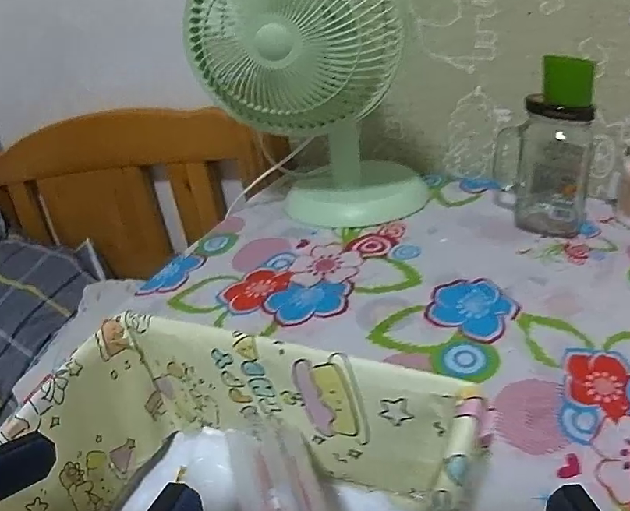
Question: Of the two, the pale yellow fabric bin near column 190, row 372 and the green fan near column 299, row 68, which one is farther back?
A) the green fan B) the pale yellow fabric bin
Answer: A) the green fan

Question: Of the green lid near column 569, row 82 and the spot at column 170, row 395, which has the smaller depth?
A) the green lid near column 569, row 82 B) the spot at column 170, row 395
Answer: B) the spot at column 170, row 395

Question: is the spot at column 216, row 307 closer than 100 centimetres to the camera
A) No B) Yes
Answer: B) Yes

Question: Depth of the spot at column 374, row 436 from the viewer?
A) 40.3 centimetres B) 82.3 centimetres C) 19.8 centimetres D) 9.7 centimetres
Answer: C) 19.8 centimetres

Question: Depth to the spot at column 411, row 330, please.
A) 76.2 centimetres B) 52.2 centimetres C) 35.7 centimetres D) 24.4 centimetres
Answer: C) 35.7 centimetres

